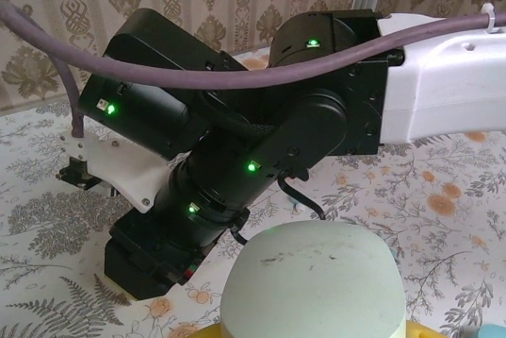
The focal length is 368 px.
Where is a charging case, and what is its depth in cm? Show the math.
Location: (315, 299)
Endpoints: (221, 327), (405, 327)
Apparent size = 405 - 221 = 184 px
Actual size ≈ 3.5 cm
Depth = focal length * actual size / apparent size = 368 * 3.5 / 184 = 7.0 cm
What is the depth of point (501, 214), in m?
0.52
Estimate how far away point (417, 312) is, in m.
0.39
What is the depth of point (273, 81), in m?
0.17
